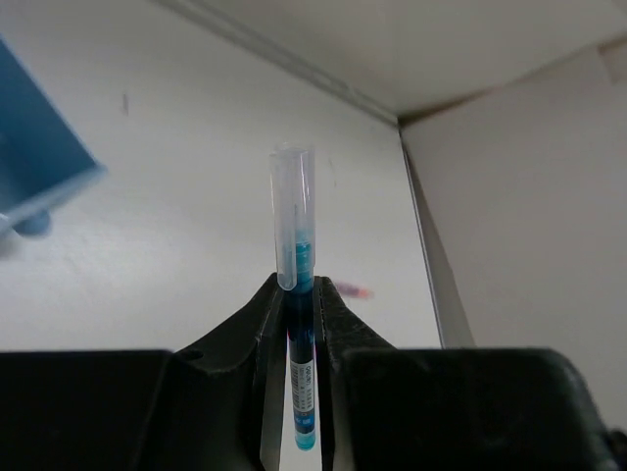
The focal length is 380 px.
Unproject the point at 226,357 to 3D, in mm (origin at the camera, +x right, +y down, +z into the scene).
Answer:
(-17, 22, 72)

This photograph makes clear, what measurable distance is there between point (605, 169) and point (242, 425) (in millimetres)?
795

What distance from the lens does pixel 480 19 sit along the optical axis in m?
0.52

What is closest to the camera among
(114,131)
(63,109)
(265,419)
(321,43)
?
(265,419)

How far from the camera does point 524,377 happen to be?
3.3cm

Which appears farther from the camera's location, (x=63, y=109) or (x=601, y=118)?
(x=601, y=118)

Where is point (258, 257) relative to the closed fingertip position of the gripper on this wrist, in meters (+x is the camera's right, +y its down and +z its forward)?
(-0.055, 0.001, 0.253)

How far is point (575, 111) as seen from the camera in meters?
0.67

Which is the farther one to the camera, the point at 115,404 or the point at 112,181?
the point at 112,181

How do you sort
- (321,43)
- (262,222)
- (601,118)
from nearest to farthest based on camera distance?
1. (262,222)
2. (321,43)
3. (601,118)

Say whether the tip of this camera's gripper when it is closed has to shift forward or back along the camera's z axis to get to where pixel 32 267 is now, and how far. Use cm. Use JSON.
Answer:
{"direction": "forward", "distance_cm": 9.7}

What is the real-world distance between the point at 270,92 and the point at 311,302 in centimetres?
41.0

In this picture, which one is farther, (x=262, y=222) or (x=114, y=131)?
(x=262, y=222)

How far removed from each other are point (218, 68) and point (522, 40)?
1.539 ft

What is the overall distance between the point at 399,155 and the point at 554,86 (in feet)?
0.98

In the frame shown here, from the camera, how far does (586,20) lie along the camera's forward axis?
0.55 metres

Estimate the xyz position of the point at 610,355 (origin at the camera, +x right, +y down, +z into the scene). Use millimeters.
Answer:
(501, 195, 645)

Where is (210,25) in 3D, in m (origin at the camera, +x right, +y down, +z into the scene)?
(-0.118, -0.240, 0.422)

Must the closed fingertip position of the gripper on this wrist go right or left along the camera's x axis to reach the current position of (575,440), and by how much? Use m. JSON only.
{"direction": "right", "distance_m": 0.026}

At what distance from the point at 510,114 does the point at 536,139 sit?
69 millimetres

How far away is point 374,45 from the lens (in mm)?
552

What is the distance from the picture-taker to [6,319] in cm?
23.1

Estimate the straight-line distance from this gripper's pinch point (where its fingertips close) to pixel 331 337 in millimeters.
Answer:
64

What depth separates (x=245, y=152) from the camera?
0.42 m

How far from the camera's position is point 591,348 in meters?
0.66

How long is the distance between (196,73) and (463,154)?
56.7cm

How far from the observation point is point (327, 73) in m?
0.61
